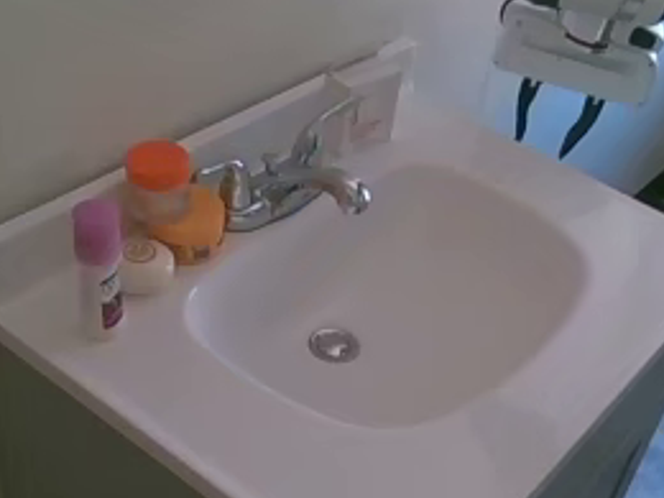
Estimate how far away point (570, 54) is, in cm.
120.1
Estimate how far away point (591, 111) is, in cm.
124.8
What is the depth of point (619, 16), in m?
1.05
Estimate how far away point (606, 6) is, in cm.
103.5
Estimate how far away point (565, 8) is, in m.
1.04
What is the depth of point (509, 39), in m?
1.20
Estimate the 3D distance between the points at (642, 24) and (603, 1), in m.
0.06
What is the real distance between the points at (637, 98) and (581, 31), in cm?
12.2
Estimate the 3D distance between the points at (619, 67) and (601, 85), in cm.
2.9
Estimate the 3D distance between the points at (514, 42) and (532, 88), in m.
0.07
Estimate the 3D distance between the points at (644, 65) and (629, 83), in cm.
3.0
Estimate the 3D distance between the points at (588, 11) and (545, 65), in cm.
16.8
